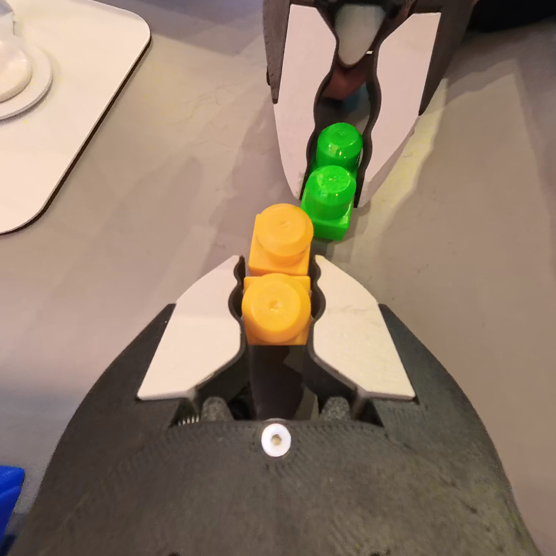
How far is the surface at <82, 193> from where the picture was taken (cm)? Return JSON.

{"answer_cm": 16.3}

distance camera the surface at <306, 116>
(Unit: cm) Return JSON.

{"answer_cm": 13.4}

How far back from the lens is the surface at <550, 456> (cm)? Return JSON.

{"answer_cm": 14.3}

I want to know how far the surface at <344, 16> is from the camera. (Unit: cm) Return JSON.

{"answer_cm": 12.8}

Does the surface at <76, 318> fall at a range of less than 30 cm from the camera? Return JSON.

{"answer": true}

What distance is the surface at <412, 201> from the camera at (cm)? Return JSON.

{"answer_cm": 18.5}

